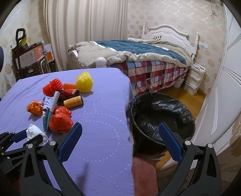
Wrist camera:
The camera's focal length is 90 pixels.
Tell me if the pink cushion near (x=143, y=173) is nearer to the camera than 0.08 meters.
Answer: no
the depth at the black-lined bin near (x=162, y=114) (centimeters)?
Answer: 40.0
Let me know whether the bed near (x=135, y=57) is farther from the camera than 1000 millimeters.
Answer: no
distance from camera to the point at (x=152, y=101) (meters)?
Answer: 0.420
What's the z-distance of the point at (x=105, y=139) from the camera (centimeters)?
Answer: 16.0
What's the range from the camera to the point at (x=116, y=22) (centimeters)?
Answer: 178.3
